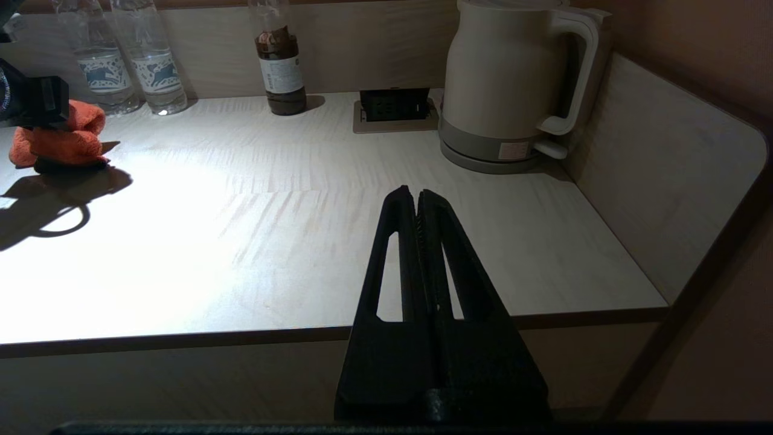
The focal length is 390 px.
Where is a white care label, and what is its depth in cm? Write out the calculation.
Location: (282, 80)
Edges: (263, 77), (300, 71)
Apparent size = √((300 − 263)² + (77 − 71)²) = 37 px
Real size ≈ 5.9 cm
Depth = focal length × real size ÷ apparent size = 390 × 5.9 ÷ 37 = 62.2 cm
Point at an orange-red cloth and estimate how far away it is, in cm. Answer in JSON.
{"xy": [70, 147], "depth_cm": 47.9}
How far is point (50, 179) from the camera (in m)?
0.512
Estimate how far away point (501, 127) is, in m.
0.457
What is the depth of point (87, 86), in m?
0.695
